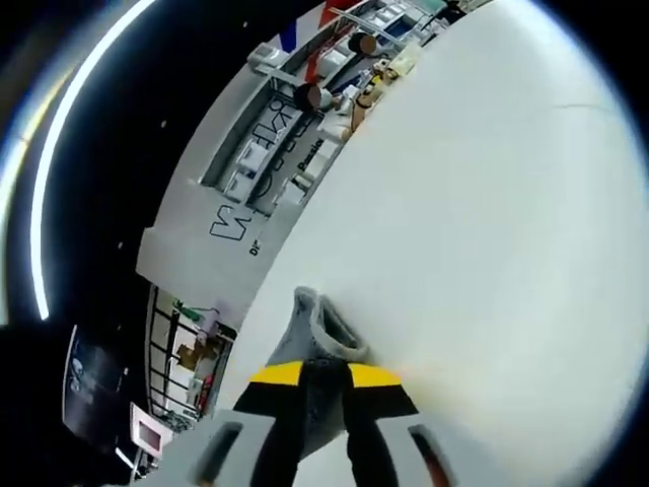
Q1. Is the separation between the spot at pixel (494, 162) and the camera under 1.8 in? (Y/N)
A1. N

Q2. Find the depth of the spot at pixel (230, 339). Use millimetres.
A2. roughly 2518 mm

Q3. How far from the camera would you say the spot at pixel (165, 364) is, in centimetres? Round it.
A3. roughly 351 cm

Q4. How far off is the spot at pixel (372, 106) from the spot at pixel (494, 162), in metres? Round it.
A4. roughly 1.07 m

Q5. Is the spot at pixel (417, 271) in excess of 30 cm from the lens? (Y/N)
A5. N

